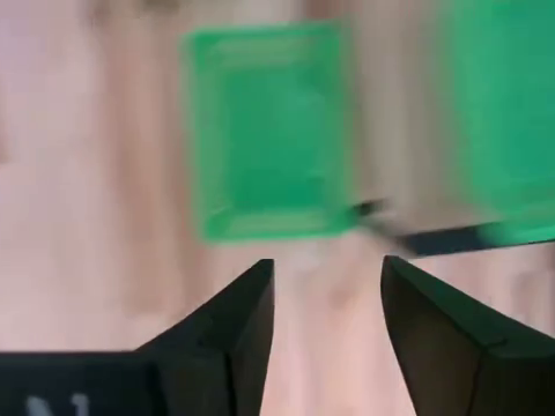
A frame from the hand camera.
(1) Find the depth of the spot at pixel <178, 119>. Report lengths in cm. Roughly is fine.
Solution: About 33 centimetres.
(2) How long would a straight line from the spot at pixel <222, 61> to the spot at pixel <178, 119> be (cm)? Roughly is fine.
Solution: About 6 centimetres.
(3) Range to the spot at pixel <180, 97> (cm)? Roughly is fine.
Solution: About 33 centimetres.
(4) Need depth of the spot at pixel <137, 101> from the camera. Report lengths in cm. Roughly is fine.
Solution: About 33 centimetres.
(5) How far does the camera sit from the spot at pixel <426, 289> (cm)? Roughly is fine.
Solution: About 8 centimetres.
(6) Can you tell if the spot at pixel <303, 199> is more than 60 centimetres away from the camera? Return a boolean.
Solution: False
